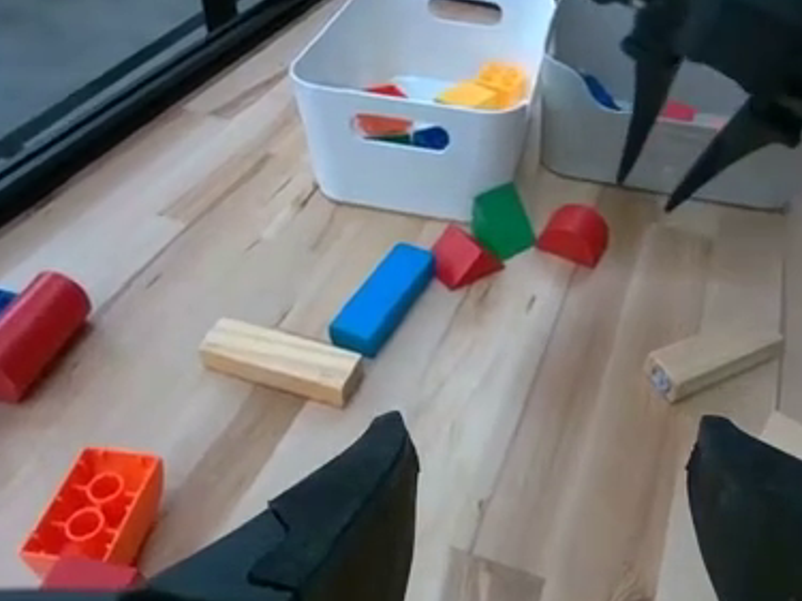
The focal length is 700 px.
If the frame were rotated by two half-turns, where would the green block at <505, 234> sit relative to the orange block at <97, 520>, left or right?
right
If the arm carries something sideways from the green block at <505, 234> to the orange block at <97, 520>, which direction does it move across the picture, left or right?
left
Towing the orange block at <97, 520> and the green block at <505, 234> away from the lens together, is the green block at <505, 234> the trailing one?
no
